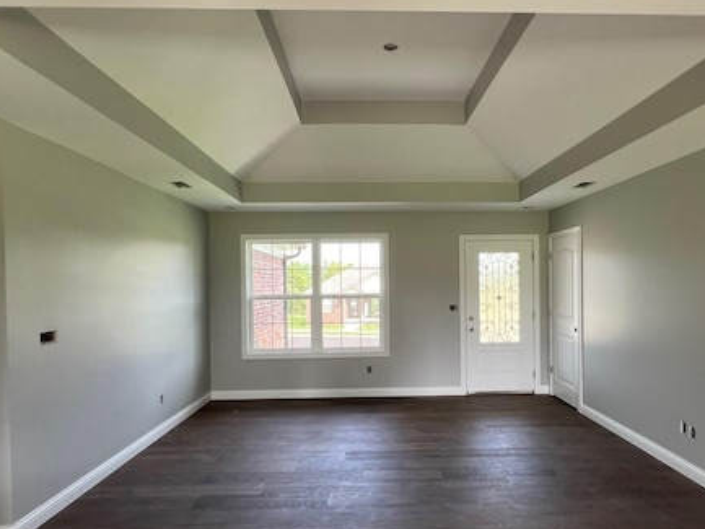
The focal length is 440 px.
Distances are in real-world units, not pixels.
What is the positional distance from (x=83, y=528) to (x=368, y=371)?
3.45 metres

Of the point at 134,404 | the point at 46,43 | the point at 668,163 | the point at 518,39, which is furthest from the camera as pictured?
the point at 134,404

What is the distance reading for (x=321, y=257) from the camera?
5.77 metres

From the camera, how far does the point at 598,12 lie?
1.57m

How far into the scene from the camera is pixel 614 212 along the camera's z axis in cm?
407

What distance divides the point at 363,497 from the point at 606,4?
9.80 feet

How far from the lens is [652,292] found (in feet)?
11.4

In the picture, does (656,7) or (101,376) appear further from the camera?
(101,376)

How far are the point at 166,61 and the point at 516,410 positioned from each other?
4.57m

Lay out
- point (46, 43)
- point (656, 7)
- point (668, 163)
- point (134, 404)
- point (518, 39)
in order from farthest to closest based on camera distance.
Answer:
point (134, 404), point (668, 163), point (518, 39), point (46, 43), point (656, 7)

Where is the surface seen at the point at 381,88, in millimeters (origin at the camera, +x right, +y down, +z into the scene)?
(277, -1511, 3935)

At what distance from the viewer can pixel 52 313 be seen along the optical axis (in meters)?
3.01

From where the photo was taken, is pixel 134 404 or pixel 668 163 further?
pixel 134 404

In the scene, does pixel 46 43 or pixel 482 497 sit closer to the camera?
pixel 46 43

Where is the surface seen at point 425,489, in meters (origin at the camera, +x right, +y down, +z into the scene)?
(0.53, 1.60, 3.03)

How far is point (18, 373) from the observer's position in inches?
107

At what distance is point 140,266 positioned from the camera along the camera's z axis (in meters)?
4.11

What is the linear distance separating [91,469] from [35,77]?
2642 millimetres

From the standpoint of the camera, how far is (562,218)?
5.19m

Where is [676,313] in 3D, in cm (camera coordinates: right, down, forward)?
(248, 38, 319)

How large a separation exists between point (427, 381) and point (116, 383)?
3.49 m

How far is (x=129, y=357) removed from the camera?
152 inches

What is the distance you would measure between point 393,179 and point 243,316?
254cm
